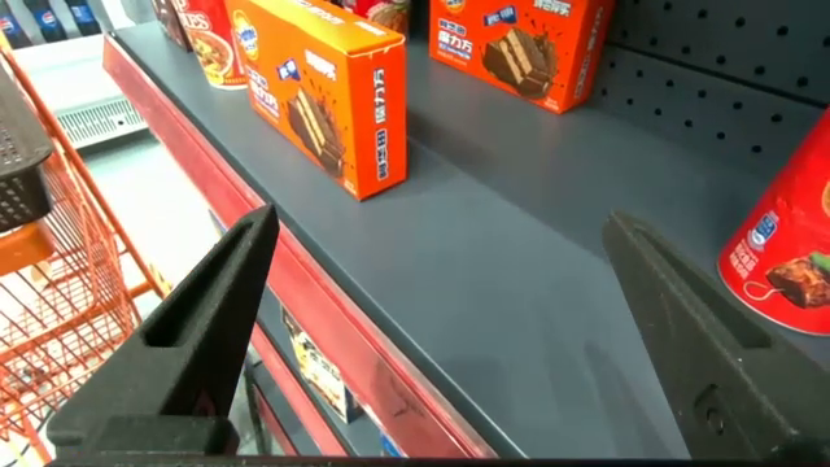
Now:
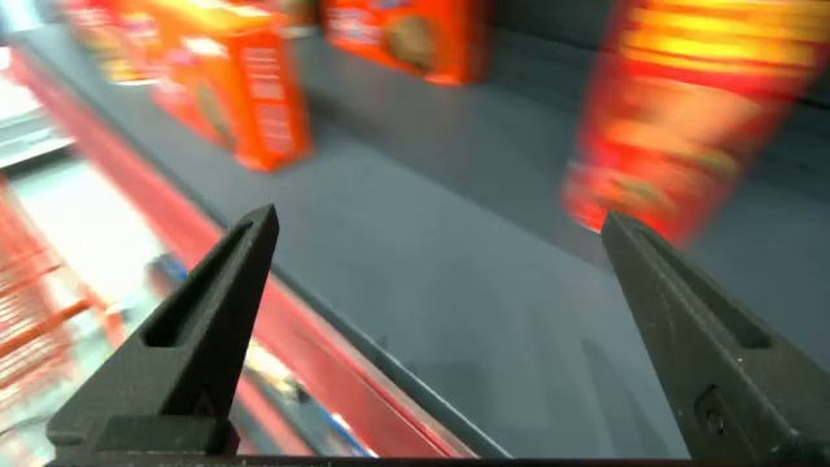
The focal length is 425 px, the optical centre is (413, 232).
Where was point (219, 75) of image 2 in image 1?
[326, 95]
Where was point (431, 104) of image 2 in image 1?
[535, 131]
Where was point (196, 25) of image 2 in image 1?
[308, 42]
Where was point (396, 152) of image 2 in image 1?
[501, 186]
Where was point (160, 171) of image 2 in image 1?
[250, 188]
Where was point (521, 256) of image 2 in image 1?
hidden
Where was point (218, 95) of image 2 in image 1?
[321, 114]
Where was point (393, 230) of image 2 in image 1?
[505, 280]
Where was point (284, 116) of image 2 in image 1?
[383, 139]
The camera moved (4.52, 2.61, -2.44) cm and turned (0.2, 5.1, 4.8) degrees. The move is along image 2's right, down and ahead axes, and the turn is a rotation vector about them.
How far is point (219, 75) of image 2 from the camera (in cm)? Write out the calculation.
Same point in image 1: (326, 95)
Lens distortion: small
With the camera's turn undone = (326, 95) rotated by (-0.2, -5.1, -4.8) degrees = (274, 103)
Disparity in x = 274 - 219 = 55 px
Pixels from centre = 274 - 413 = -139 px
Depth = (focal length × move right - pixels from centre × move ahead) / disparity = (425 × 4.52 - (-139) × (-2.44)) / 55 = (1921 - 339.16) / 55 = 1581.84 / 55 = 28.8 cm
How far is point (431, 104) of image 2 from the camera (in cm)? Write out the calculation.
Same point in image 1: (535, 131)
Lens distortion: small
With the camera's turn undone = (535, 131) rotated by (-0.2, -5.1, -4.8) degrees = (486, 127)
Disparity in x = 486 - 431 = 55 px
Pixels from centre = 486 - 413 = 73 px
Depth = (focal length × move right - pixels from centre × move ahead) / disparity = (425 × 4.52 - 73 × (-2.44)) / 55 = (1921 - (-178.12)) / 55 = 2099.12 / 55 = 38.2 cm
